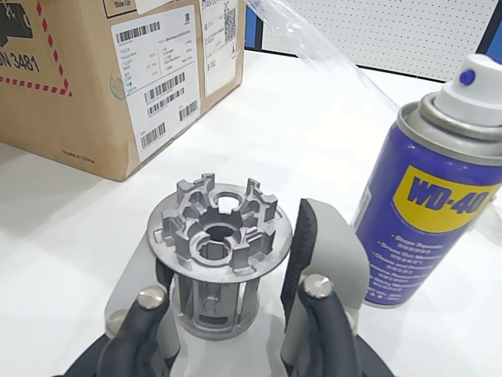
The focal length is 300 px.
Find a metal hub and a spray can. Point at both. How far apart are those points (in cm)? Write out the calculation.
Metal hub: pixel (216, 248), depth: about 10.7 cm
Spray can: pixel (451, 148), depth: about 9.0 cm
Gap in the image plane: about 8.4 cm
Depth gap = 10.7 - 9.0 = 1.7 cm
Total distance = sqrt(gap in the image plane^2 + depth gap^2) = sqrt(8.4^2 + 1.7^2) = 8.6 cm
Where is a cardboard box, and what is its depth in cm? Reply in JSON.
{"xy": [16, 36], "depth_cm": 17.1}
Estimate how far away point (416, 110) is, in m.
0.102
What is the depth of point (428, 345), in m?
0.139
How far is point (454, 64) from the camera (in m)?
1.832
